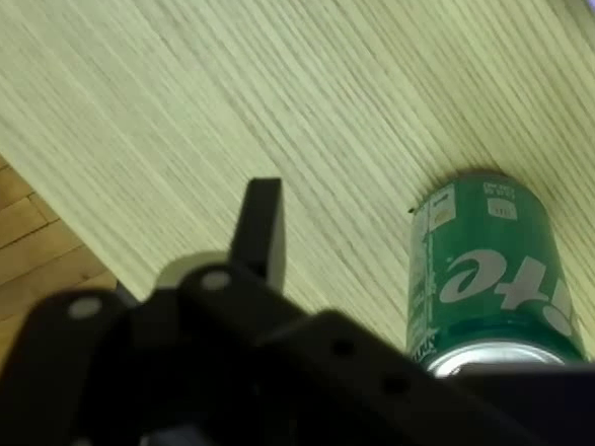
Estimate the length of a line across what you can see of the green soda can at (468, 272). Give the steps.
True size ≈ 5.1 cm
Edge pixels: (410, 279), (559, 263)
Apparent size = √((559 − 410)² + (279 − 263)²) = 150 px
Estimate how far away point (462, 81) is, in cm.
28.8
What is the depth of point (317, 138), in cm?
30.4
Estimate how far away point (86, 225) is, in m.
0.331
